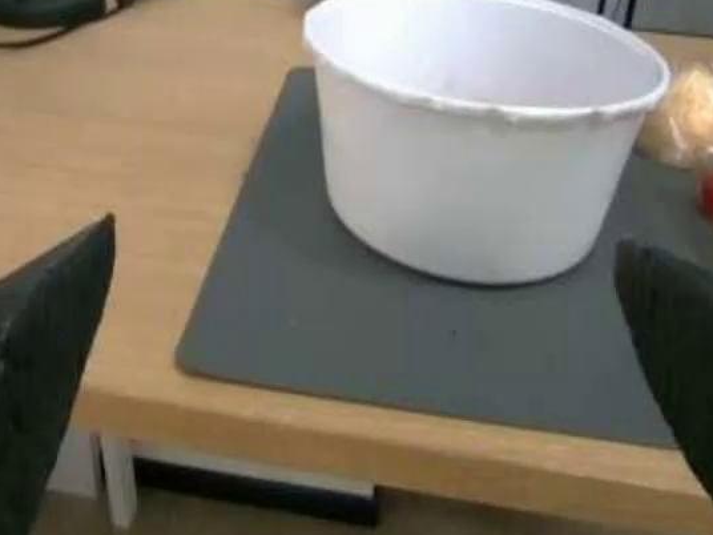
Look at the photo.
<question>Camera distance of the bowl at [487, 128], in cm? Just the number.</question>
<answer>33</answer>
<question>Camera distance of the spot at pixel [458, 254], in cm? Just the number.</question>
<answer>38</answer>
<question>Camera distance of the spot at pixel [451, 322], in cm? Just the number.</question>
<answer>36</answer>
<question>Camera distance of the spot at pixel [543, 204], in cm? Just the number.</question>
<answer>36</answer>
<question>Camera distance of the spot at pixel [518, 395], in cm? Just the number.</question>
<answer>33</answer>
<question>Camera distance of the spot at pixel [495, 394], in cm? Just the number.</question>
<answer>33</answer>
